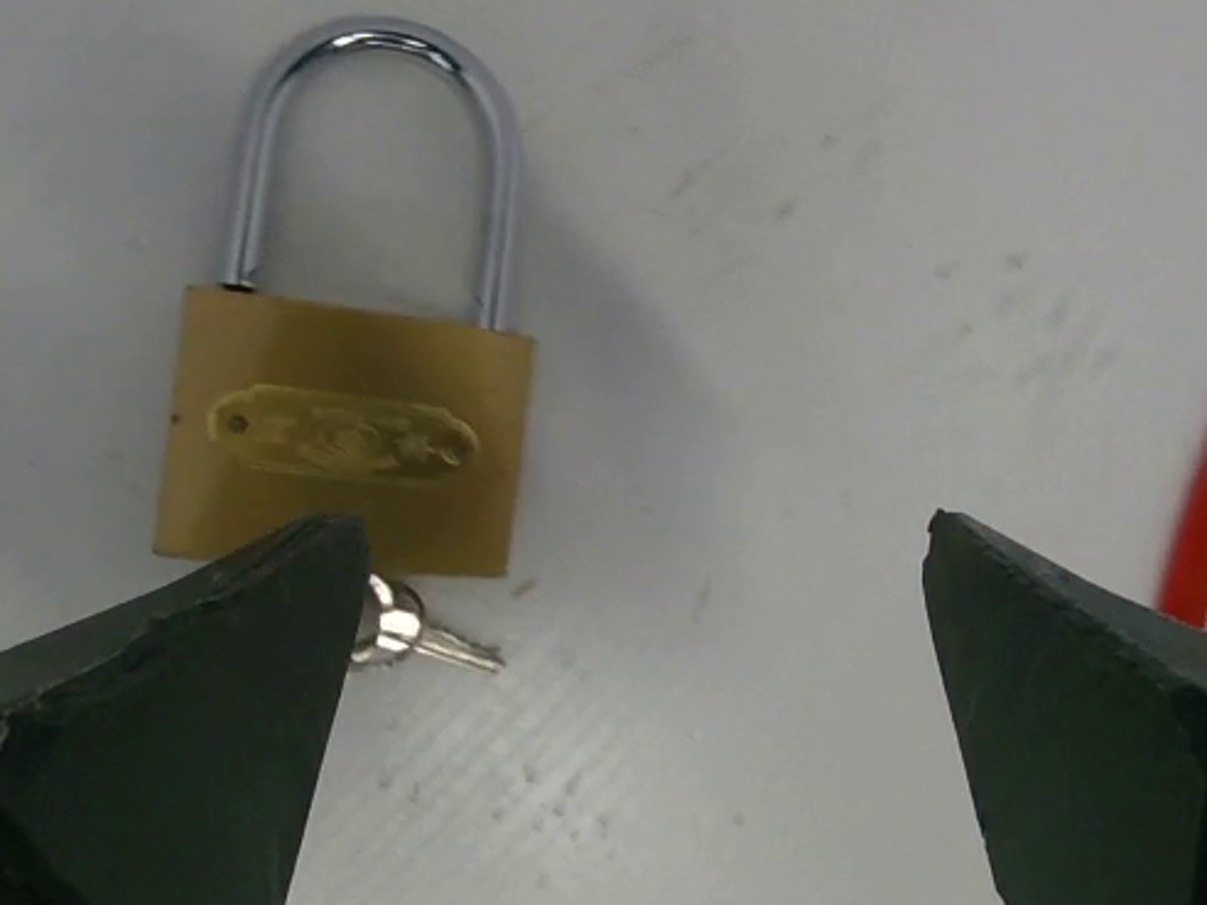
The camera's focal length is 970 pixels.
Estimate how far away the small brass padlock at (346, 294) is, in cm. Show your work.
Actual size ≈ 5.6 cm
Edges: (222, 280), (505, 312)
Size in the image = √((505 - 222)² + (312 - 280)²) = 285 px
Distance from the camera = focal length × actual size / size in the image = 970 × 5.6 / 285 = 19.1 cm
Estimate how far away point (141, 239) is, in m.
0.184
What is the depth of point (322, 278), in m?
0.195
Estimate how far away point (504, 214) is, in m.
0.207
